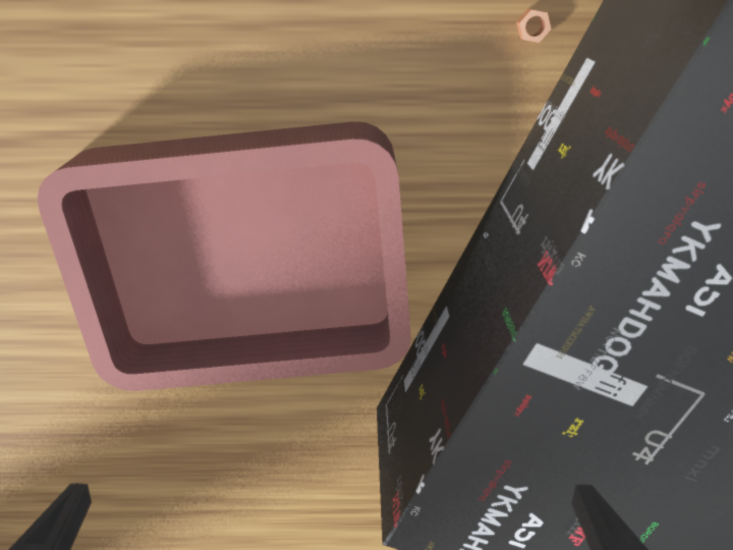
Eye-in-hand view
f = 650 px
> How far to the left or right of where the gripper is pointing is the tray located at [233, 256]?
1.7 inches left
> How far to the left or right of where the gripper is pointing is the nut located at [543, 29]?
2.8 inches right
> How far to the left or right of where the gripper is pointing is the box located at [586, 313]?
2.8 inches right
> How far to the left or right of where the gripper is pointing is point [721, 385]?
4.6 inches right
